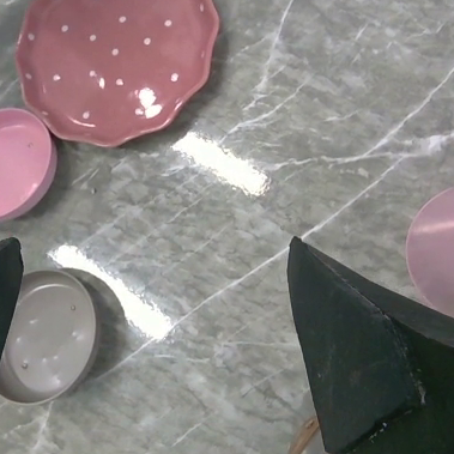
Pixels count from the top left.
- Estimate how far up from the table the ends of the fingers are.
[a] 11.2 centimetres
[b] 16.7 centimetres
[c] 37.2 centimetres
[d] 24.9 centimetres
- d
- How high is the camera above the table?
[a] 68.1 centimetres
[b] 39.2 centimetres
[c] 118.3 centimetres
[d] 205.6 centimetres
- b
